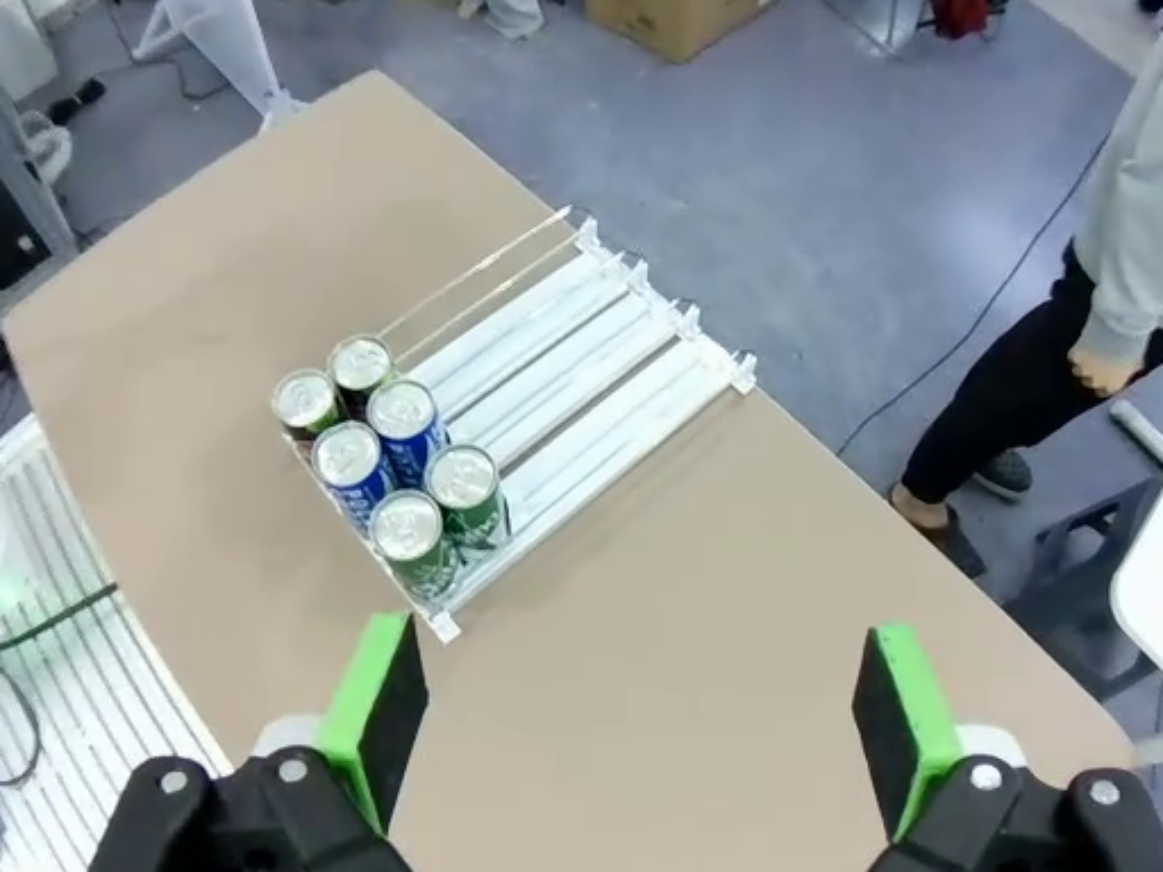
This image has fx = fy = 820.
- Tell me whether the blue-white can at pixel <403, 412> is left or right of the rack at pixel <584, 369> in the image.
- Left.
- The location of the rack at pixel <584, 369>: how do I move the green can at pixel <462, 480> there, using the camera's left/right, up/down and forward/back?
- Right 3.1 inches / up 3.5 inches / forward 8.1 inches.
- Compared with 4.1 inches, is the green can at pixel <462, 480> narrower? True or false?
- True.
